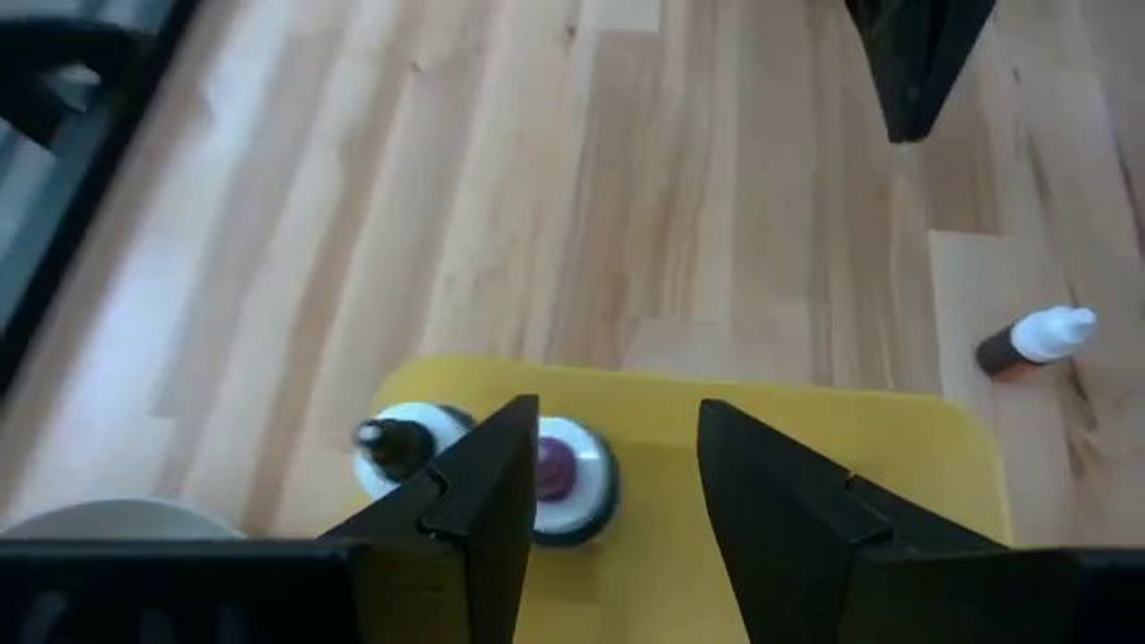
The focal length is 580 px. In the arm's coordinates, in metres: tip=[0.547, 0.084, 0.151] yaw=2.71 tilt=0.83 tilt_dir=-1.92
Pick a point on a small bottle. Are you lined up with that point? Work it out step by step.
Small bottle: at (1034, 342)
Where the gripper would land if it went straight down: (637, 530)
Gap right in the picture ≈ 0.147 m
Gap up in the picture ≈ 0.058 m
Picture right, in the arm's axes = (cos(yaw), sin(yaw)) = (cos(2.71), sin(2.71)) = (-0.908, 0.418)
Picture up, in the arm's axes = (-sin(yaw), cos(yaw)) = (-0.418, -0.908)
Move = gap right × picture right + gap up × picture up = 0.147 × (-0.908, 0.418) + 0.058 × (-0.418, -0.908) = (-0.158, 0.009) m
Goal = tip + move = (0.547, 0.084) + (-0.158, 0.009) = (0.389, 0.093) m
Length of the move = √((-0.158)² + 0.009²) = 0.158 m
Lined up (within 0.02 m)? 0.158 ≥ 0.02, so no
